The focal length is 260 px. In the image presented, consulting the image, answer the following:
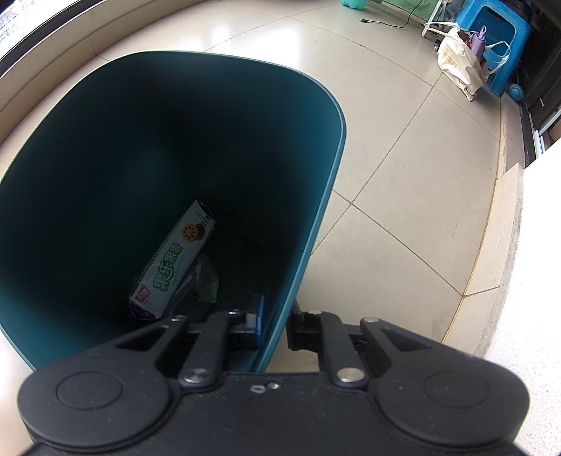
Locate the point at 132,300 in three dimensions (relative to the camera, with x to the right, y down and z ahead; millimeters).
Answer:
(-171, 68, 274)

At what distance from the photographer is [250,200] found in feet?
0.927

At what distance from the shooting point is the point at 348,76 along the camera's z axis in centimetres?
56.0

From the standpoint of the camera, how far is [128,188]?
0.799ft

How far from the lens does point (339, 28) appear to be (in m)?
0.677

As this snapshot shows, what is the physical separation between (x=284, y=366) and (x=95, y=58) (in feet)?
3.600

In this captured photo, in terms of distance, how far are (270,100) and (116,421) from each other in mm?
186

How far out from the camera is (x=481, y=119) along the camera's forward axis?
0.576m

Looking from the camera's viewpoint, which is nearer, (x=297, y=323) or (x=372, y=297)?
(x=297, y=323)

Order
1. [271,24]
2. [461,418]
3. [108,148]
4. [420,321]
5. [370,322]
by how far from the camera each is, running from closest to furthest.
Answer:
[461,418]
[370,322]
[108,148]
[420,321]
[271,24]

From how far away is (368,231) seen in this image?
41.5 centimetres

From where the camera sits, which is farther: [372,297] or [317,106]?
[372,297]

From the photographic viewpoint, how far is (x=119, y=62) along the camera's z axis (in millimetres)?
141

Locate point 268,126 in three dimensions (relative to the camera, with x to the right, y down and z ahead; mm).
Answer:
(-6, -88, 182)

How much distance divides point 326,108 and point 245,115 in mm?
79

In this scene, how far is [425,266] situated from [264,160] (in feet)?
1.132

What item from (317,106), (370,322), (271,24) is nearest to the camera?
(370,322)

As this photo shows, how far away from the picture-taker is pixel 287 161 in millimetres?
198

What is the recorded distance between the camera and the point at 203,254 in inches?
13.66

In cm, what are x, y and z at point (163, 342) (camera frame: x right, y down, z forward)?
(-3.4, 3.0, 7.1)

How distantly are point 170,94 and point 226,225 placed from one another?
20.4cm

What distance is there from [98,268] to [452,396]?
30.6 centimetres

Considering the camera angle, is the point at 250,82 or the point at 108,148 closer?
the point at 250,82
